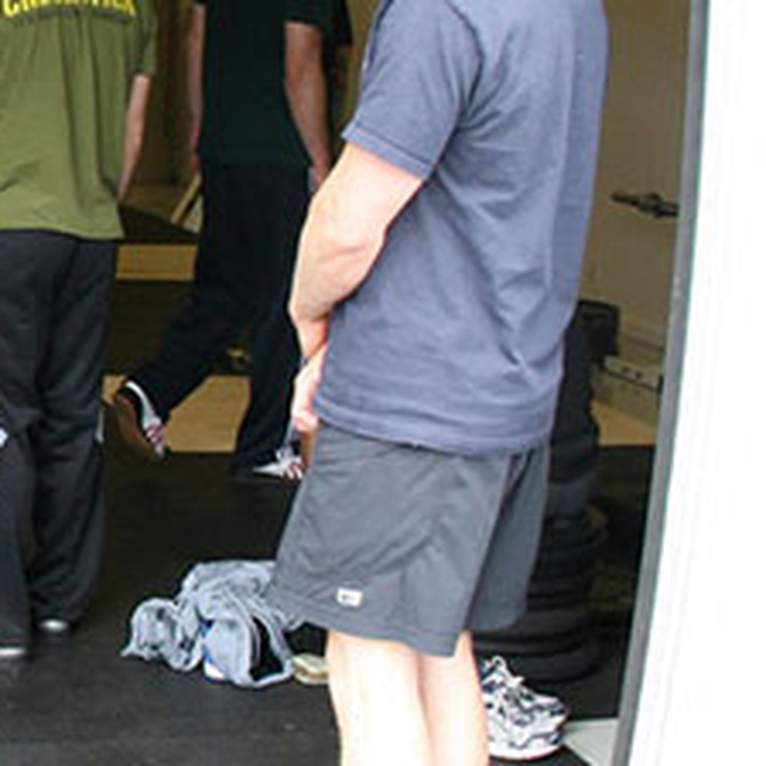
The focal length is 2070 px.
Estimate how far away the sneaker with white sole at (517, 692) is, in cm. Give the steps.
Opposite edges: (481, 661), (564, 723)
Real size ≈ 19.1 cm
Size in pixels = sqrt((564 - 481)^2 + (723 - 661)^2) = 104 px
Distance from the camera = focal length * real size / size in pixels = 2070 * 19.1 / 104 = 380.2 cm
